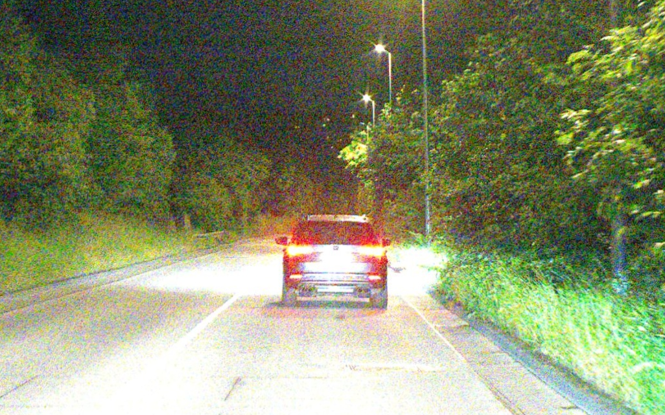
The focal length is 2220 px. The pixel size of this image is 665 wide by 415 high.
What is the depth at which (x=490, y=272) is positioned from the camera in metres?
32.7

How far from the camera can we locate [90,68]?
67366 millimetres

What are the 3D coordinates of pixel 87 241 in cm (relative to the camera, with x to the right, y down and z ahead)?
(-581, 81, 5256)

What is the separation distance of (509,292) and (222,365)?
6.99 metres

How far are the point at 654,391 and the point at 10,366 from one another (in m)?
8.66

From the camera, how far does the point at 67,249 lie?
48.4m

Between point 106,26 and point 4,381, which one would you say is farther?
point 106,26

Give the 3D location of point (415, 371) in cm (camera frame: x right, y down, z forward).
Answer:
(82, 162, 2207)

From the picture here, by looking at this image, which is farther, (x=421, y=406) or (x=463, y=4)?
(x=463, y=4)

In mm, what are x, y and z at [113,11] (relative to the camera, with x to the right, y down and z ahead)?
(-6774, -6037, 68813)

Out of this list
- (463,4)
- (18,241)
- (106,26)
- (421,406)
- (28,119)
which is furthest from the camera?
(463,4)

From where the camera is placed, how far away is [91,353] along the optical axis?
24.6m

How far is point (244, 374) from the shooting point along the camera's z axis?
2145cm

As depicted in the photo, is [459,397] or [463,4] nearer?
[459,397]

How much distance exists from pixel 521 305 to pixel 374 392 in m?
8.38

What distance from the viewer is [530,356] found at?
24.1 meters

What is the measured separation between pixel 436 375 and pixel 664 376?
21.3ft

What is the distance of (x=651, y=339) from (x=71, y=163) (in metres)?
36.8

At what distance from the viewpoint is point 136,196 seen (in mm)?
76842

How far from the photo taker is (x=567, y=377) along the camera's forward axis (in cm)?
2010

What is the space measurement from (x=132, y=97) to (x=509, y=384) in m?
49.1

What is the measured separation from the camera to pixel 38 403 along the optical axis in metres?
18.3

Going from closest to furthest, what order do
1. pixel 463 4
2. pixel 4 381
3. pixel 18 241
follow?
pixel 4 381 < pixel 18 241 < pixel 463 4
